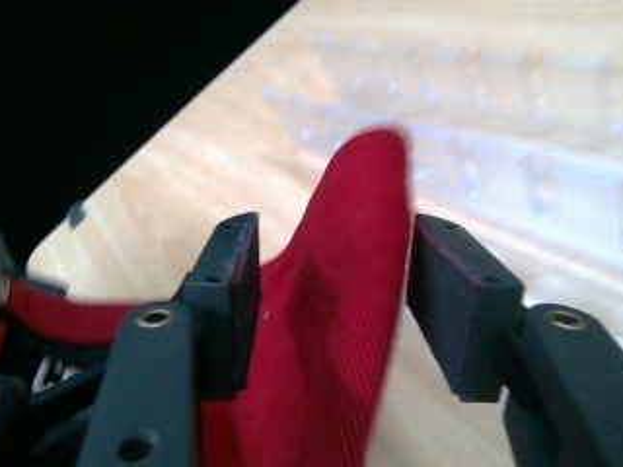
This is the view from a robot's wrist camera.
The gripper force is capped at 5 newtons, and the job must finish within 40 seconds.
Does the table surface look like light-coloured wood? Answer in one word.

Yes

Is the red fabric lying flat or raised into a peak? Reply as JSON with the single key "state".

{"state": "raised into a peak"}

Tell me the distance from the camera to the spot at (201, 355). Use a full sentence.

Looking through the camera, the spot at (201, 355) is about 0.07 m away.

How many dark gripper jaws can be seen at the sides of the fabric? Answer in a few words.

Two gripper jaws

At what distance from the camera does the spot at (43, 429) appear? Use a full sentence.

Relative to the camera, the spot at (43, 429) sits at a depth of 0.06 m.

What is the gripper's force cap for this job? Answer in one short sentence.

The gripper's force is capped at 5 newtons.

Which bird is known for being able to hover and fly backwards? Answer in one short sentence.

The hummingbird can hover and fly backwards.

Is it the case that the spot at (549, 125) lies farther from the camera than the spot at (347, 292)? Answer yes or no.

Yes.

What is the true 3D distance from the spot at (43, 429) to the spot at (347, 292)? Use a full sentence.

Measured point to point, the spot at (43, 429) and the spot at (347, 292) are 0.06 m apart.

